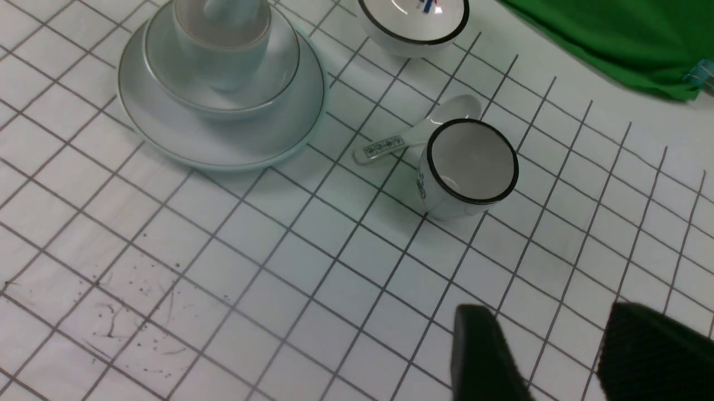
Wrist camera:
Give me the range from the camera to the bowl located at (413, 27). 522 mm
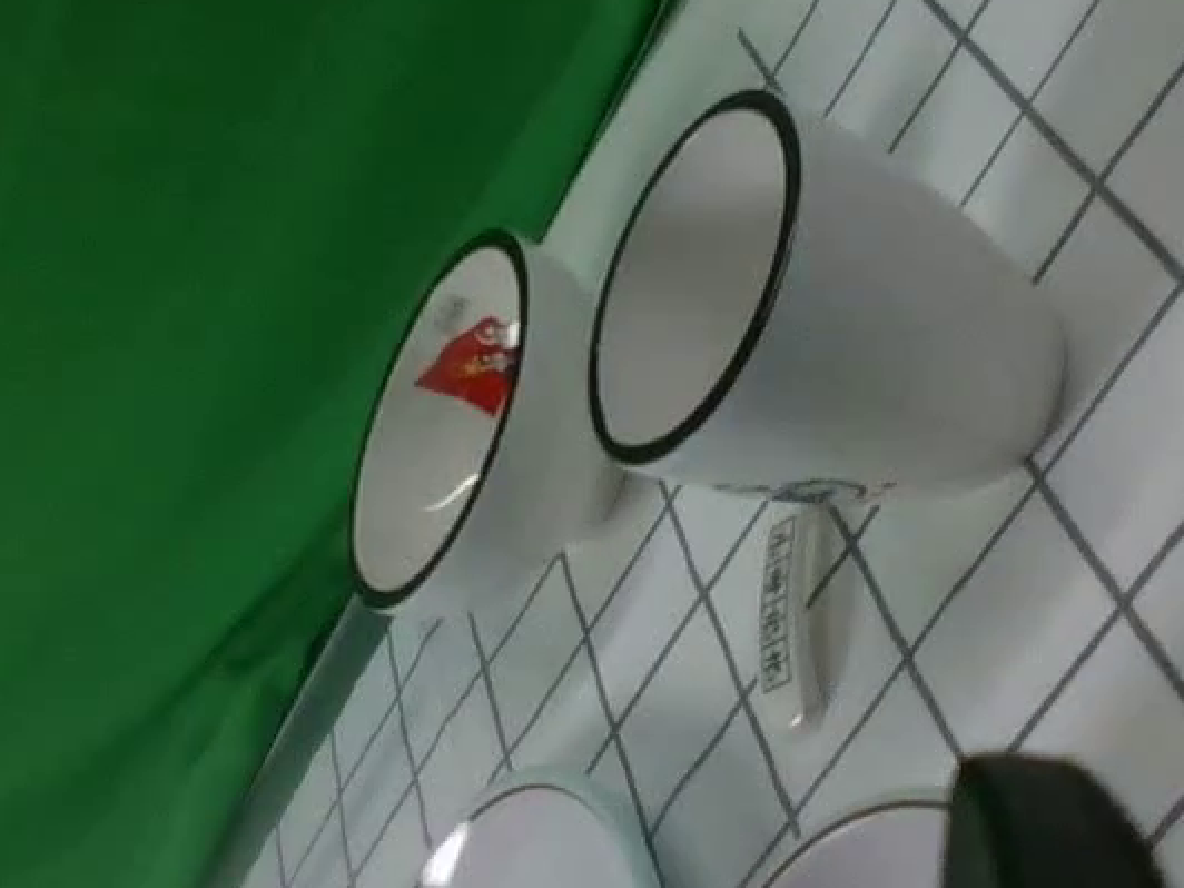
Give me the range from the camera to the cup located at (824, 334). 369 mm
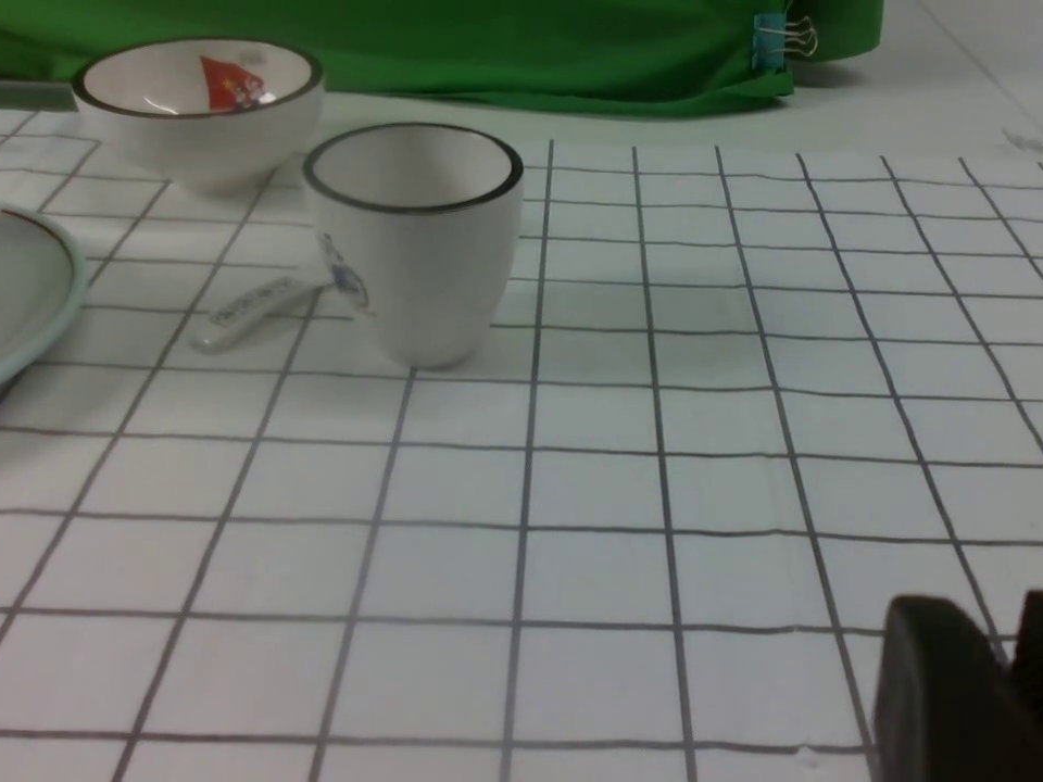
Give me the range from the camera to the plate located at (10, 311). 394 mm
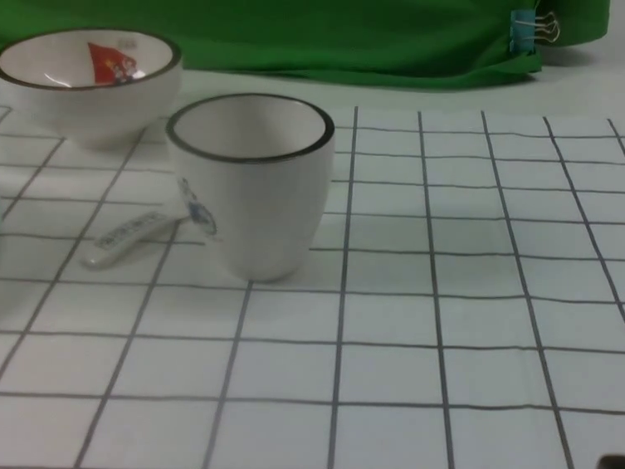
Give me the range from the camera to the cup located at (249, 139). 396 mm
